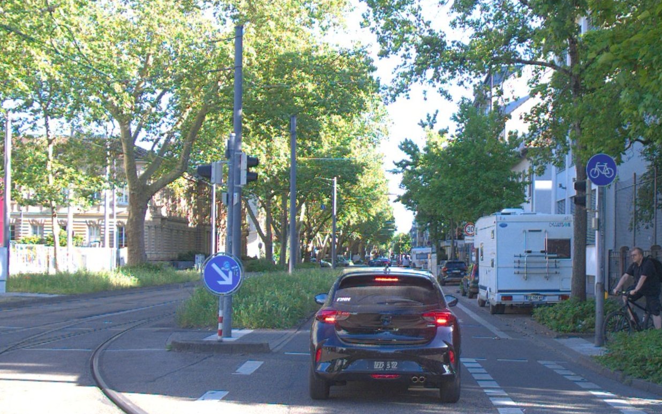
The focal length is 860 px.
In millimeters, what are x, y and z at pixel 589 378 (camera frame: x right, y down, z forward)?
(3709, 2340, 12064)

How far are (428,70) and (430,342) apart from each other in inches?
550

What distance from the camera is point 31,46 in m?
24.7

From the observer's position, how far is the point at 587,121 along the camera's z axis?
20.5 meters

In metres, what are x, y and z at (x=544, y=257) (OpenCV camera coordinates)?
(5.91, 1.34, 23.54)

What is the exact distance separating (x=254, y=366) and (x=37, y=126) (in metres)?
27.5

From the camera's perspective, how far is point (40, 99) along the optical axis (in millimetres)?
36390

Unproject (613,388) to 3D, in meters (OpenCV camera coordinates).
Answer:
(3.71, 2.27, 11.03)

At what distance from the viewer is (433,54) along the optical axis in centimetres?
2236

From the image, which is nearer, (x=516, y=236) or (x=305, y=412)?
(x=305, y=412)

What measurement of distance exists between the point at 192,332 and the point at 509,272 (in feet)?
31.9

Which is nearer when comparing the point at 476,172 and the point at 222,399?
the point at 222,399

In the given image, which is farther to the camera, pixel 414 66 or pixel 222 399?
pixel 414 66

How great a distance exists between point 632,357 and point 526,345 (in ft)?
17.6

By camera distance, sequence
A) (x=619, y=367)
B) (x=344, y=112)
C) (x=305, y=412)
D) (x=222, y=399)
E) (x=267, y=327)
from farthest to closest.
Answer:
(x=344, y=112)
(x=267, y=327)
(x=619, y=367)
(x=222, y=399)
(x=305, y=412)

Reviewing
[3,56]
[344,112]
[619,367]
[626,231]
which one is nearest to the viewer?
[619,367]

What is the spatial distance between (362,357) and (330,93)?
124 feet

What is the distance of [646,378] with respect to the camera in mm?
11147

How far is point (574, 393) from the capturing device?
10.5 m

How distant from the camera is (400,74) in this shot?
22.3 metres

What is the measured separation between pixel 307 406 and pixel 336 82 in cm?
3750

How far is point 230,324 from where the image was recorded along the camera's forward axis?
1642cm

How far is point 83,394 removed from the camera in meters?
9.98
